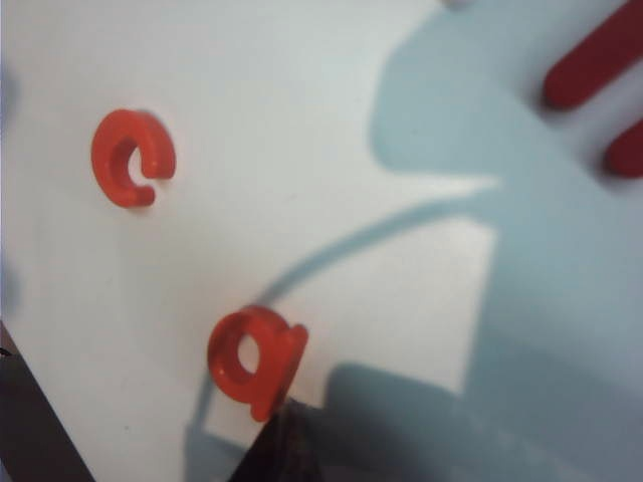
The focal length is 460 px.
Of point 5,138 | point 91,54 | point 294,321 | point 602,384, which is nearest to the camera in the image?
point 602,384

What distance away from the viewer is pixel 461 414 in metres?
0.08

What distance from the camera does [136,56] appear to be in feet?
0.37

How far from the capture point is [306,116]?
93mm

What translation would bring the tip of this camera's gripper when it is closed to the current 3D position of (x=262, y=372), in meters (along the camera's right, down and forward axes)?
(-0.005, -0.008, 0.005)

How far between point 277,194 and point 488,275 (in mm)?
46

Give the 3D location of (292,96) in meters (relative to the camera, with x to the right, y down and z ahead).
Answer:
(-0.007, -0.029, 0.094)

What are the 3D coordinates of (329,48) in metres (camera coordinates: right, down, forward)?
(0.000, -0.037, 0.088)

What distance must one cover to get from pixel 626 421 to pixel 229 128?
92mm

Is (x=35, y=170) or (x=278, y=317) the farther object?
(x=35, y=170)

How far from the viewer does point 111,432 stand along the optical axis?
0.451ft

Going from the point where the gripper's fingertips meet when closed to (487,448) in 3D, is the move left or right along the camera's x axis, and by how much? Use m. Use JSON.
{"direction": "right", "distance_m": 0.038}

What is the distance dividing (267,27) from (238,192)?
3.5cm

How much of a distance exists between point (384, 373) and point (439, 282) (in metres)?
0.02

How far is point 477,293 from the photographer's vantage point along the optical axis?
8.1 cm

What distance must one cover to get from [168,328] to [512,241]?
88 millimetres

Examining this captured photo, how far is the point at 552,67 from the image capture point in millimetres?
68

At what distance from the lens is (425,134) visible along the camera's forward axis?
0.267 ft

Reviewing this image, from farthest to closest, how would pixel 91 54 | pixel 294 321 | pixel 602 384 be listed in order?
pixel 91 54
pixel 294 321
pixel 602 384

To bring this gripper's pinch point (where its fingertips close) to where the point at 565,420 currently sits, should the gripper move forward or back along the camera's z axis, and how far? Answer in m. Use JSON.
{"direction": "back", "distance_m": 0.020}

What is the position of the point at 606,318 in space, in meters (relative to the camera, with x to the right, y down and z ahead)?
(0.043, 0.012, 0.072)

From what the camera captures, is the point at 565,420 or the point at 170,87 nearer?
the point at 565,420

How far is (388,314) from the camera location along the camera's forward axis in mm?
89

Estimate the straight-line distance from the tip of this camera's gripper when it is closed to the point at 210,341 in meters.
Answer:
0.03

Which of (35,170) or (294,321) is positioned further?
(35,170)

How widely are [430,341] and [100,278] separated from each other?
0.10 m

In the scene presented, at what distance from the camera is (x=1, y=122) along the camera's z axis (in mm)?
146
